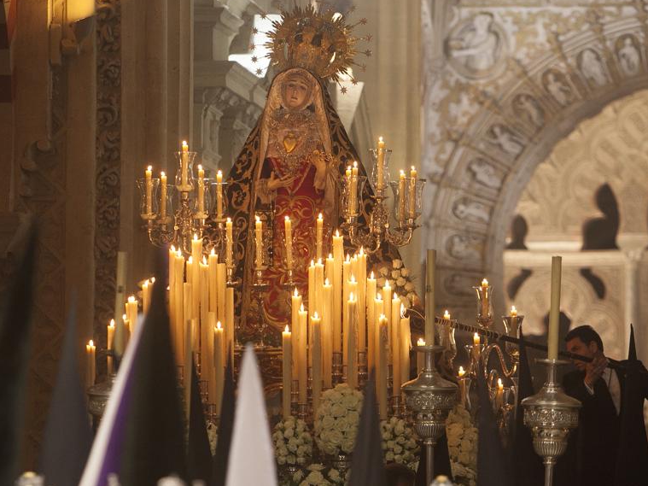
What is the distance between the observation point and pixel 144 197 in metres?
17.6

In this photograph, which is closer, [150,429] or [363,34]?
[150,429]

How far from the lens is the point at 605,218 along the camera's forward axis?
4488cm

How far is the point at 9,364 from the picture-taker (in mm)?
6486

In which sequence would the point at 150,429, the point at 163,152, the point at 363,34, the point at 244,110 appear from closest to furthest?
the point at 150,429
the point at 163,152
the point at 244,110
the point at 363,34

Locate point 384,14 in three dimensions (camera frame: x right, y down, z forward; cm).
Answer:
(68, -256, 3730)

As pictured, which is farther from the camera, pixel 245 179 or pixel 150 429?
pixel 245 179

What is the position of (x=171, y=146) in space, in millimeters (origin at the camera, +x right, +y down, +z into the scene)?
(-1010, -638, 21952)

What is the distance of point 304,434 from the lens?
14.3 m

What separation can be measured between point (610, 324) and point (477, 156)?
3.86m

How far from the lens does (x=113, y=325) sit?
13.9 m

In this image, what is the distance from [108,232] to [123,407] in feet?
45.3

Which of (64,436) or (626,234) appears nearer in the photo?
(64,436)

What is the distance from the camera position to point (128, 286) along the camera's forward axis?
20032mm

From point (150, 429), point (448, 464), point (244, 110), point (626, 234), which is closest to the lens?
point (150, 429)

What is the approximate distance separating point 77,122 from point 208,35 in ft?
19.8

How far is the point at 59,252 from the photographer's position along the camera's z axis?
793 inches

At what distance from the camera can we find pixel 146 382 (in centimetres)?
665

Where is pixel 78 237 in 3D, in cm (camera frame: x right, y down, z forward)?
(-149, -3, 2015)

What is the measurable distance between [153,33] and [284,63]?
4.52 metres

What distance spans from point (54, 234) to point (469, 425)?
588cm

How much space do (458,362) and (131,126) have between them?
8.40ft

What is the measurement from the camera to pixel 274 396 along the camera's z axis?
1642cm
